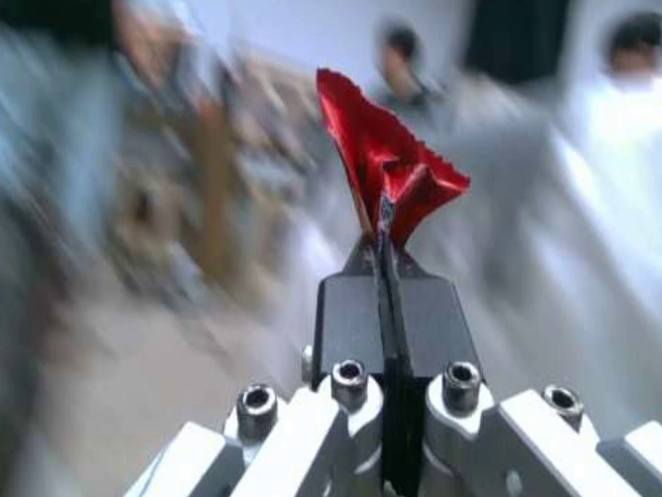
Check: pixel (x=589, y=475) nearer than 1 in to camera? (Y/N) N
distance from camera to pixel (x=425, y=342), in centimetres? 10.3 cm
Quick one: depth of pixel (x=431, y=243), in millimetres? 425 mm
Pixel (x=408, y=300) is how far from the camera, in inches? 4.6 in
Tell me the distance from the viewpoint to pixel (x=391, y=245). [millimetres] 140 mm
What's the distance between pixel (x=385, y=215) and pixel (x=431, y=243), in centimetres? 29.0 cm
